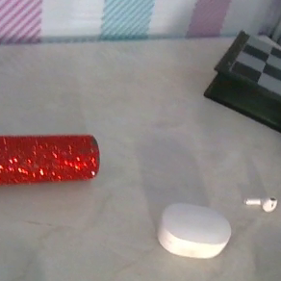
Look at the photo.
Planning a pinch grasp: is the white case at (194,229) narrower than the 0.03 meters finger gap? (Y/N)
N

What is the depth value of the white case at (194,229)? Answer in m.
0.299

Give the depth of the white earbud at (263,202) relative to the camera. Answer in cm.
37.9

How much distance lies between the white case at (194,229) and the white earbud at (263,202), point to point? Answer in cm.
10.6

